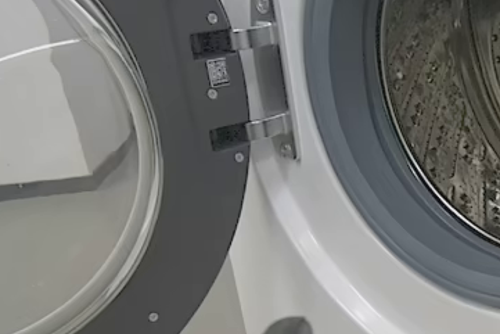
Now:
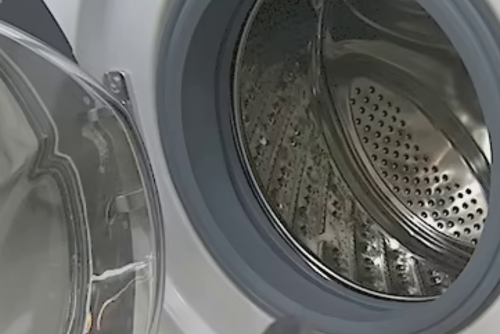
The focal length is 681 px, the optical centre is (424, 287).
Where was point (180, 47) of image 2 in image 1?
out of view
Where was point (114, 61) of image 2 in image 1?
out of view
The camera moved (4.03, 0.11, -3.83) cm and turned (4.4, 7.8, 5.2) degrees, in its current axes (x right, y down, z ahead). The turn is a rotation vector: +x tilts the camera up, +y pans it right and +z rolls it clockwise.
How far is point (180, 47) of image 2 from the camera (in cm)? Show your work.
Same point in image 1: out of view, so can't triangulate
Estimated depth ≈ 53.2 cm
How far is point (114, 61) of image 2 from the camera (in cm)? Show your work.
Same point in image 1: out of view, so can't triangulate
Estimated depth ≈ 57.0 cm
